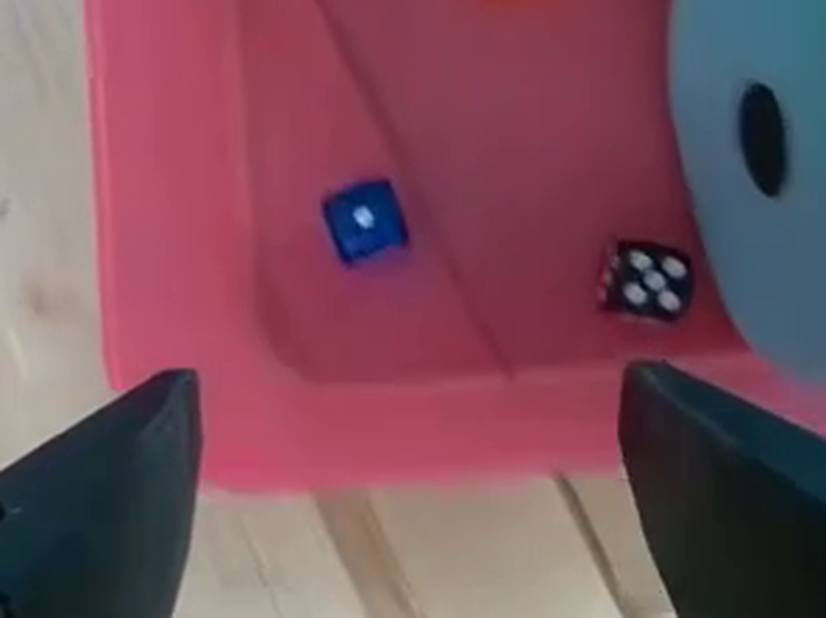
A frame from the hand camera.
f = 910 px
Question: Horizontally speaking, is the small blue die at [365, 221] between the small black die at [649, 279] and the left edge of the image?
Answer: yes

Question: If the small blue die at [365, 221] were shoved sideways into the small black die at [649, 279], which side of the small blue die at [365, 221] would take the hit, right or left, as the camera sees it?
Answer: right

